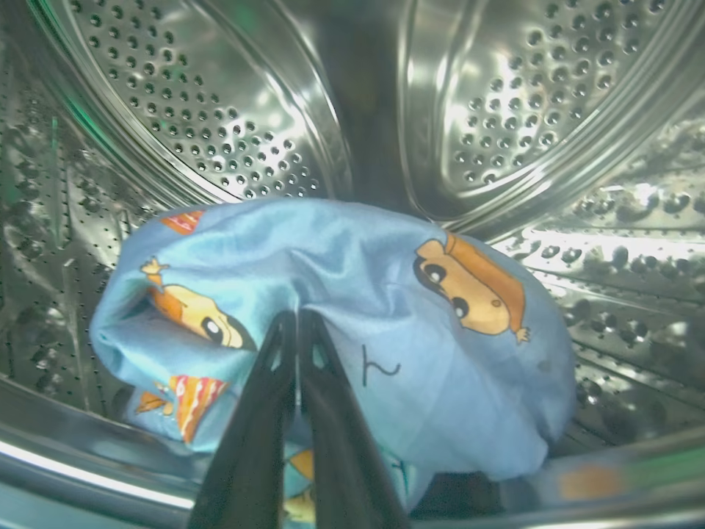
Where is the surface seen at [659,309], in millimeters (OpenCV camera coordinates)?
(177, 26, 227)

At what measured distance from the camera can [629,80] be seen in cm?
28.0

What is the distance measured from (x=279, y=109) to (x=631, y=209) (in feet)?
0.911

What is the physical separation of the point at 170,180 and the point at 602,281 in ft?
1.192

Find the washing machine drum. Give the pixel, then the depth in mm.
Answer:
(190, 109), 304 mm

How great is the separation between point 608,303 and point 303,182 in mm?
248

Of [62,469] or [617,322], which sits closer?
[62,469]

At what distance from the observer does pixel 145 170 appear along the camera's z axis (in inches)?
12.47

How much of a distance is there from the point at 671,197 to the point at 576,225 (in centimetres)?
6.1

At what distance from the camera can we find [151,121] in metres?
0.306

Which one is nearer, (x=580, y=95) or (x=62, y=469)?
(x=62, y=469)

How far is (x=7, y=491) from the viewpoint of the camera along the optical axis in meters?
0.092

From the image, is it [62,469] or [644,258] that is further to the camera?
[644,258]

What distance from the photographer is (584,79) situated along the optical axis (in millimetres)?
288

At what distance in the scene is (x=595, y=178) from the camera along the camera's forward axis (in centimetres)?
30.4

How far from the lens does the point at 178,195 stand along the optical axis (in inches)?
13.15

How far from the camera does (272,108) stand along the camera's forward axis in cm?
30.6

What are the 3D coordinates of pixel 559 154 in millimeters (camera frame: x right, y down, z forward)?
(171, -91, 317)
